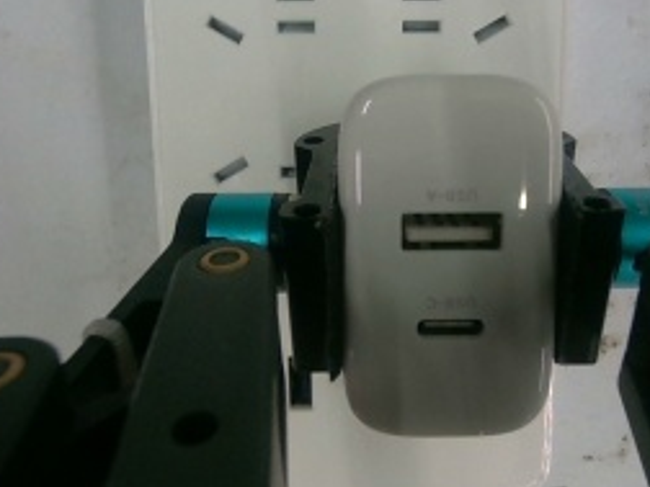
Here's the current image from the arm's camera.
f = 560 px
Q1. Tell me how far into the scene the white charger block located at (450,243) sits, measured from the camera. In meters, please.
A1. It's about 0.085 m away.

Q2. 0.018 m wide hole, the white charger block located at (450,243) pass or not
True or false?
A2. False.

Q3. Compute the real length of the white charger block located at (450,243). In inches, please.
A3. Somewhere around 2.3 in.

